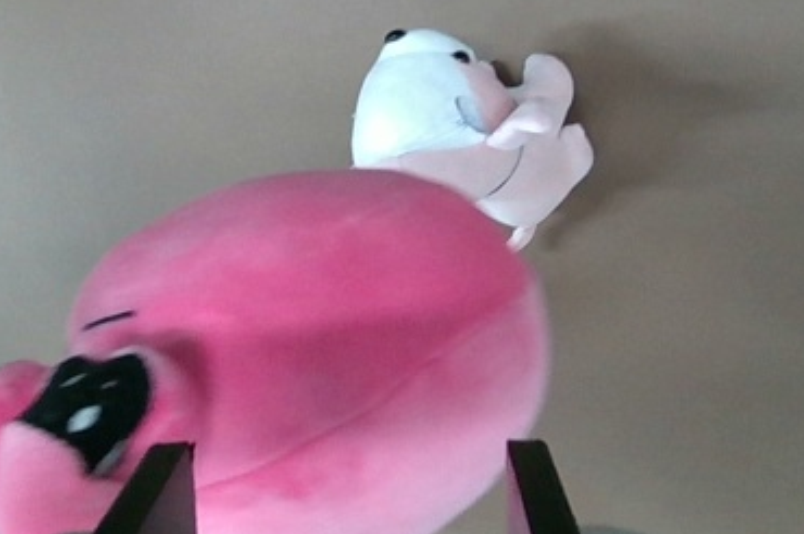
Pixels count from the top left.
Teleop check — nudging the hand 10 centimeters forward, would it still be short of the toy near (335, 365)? no
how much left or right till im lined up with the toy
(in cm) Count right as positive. -0.7
